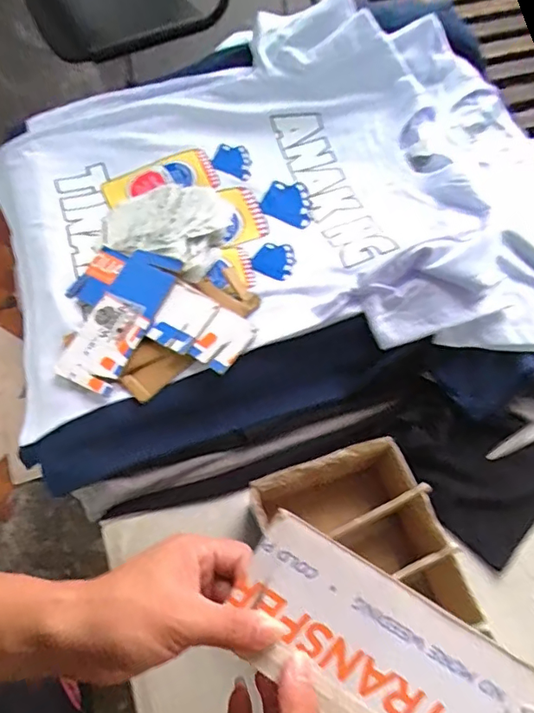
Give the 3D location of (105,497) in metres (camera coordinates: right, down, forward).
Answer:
(-0.172, 0.150, 0.523)

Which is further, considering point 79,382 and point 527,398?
point 527,398

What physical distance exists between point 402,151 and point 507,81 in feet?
6.431

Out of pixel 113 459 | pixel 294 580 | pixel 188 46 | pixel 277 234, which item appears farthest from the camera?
pixel 188 46

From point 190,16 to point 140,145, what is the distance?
0.902m

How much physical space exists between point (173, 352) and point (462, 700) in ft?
1.298

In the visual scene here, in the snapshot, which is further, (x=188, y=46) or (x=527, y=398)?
(x=188, y=46)

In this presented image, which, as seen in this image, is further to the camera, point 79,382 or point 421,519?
point 79,382

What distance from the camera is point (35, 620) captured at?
0.265 meters

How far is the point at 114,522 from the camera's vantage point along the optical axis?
1.721 feet

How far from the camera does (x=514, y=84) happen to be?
2260 millimetres

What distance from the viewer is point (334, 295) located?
1.886 feet

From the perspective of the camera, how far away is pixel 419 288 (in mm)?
574

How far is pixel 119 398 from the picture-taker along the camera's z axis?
21.34 inches

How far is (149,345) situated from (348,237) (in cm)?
27.9

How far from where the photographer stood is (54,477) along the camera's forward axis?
1.732 feet

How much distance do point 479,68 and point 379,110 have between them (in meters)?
0.166

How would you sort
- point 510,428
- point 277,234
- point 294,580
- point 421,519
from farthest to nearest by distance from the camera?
point 277,234 > point 510,428 > point 421,519 > point 294,580

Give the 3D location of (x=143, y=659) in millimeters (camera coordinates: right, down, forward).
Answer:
(-68, 168, 270)

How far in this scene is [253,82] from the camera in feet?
2.435

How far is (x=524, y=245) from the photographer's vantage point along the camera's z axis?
584mm

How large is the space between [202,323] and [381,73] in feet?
1.500

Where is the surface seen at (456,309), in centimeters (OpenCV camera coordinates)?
(20.8, -5.1, 56.7)
